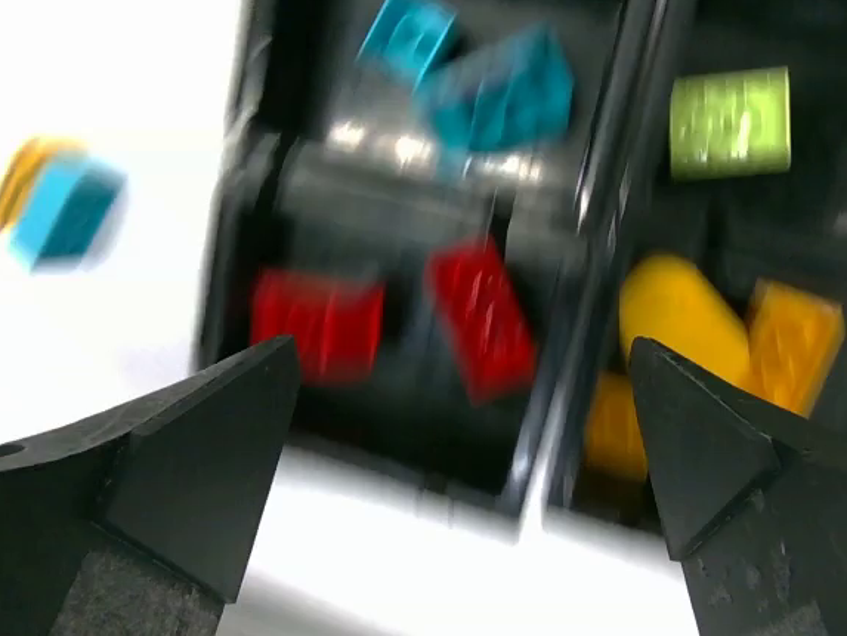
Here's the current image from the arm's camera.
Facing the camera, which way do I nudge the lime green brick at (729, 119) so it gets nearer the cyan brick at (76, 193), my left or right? Right.
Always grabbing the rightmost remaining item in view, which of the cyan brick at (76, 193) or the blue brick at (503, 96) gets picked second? The cyan brick.
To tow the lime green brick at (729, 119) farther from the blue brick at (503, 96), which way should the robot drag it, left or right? Right.
